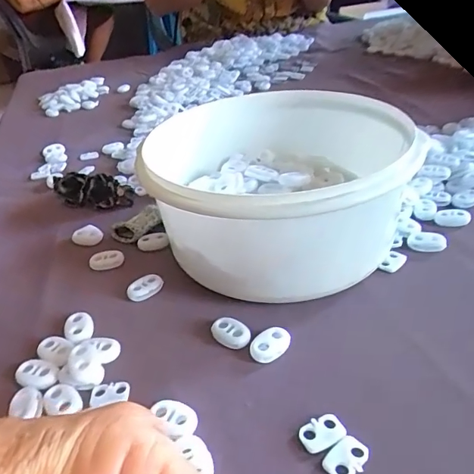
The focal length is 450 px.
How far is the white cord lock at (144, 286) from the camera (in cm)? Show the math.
Edges: (127, 297), (162, 278)
Actual size ≈ 2.4 cm
Size in pixels = √((162 − 127)² + (297 − 278)²) = 40 px
Distance = focal length × actual size ÷ size in pixels = 450 × 2.4 ÷ 40 = 27.0 cm
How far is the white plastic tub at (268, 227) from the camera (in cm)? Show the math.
Edges: (135, 159), (425, 159)
Actual size ≈ 18.2 cm
Size in pixels = 425 − 135 = 290 px
Distance = focal length × actual size ÷ size in pixels = 450 × 18.2 ÷ 290 = 28.2 cm
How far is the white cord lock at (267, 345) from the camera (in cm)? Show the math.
Edges: (252, 358), (288, 332)
Actual size ≈ 2.3 cm
Size in pixels = √((288 − 252)² + (358 − 332)²) = 44 px
Distance = focal length × actual size ÷ size in pixels = 450 × 2.3 ÷ 44 = 23.5 cm
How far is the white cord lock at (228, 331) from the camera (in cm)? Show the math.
Edges: (211, 333), (251, 333)
Actual size ≈ 2.1 cm
Size in pixels = 251 − 211 = 40 px
Distance = focal length × actual size ÷ size in pixels = 450 × 2.1 ÷ 40 = 23.6 cm
